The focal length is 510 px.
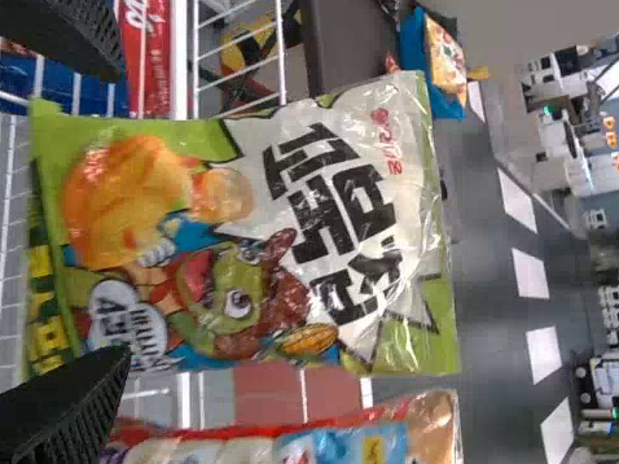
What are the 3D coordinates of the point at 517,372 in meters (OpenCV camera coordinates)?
(1.957, 1.326, 4.755)

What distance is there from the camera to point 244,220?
0.838 ft

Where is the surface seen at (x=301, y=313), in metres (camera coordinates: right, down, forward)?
(-0.004, 0.039, 0.246)

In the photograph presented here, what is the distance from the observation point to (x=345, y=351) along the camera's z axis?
251 millimetres

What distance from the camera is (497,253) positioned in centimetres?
498.6

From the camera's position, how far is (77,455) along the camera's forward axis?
0.129m

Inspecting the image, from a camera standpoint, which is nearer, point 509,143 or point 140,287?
point 140,287

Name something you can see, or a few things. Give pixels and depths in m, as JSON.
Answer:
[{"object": "green-and-white bag", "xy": [251, 235], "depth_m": 0.252}]

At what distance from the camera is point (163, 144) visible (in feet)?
0.919

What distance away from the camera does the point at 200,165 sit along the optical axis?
28.1 centimetres

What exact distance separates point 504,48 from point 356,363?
1868 mm

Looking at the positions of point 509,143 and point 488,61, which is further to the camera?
point 509,143

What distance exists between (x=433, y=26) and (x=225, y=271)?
1.266 meters

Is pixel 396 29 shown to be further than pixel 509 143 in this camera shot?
No

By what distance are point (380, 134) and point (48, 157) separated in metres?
0.174

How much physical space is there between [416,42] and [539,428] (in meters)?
4.808

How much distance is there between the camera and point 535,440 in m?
4.765

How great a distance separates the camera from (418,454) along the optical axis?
0.693ft
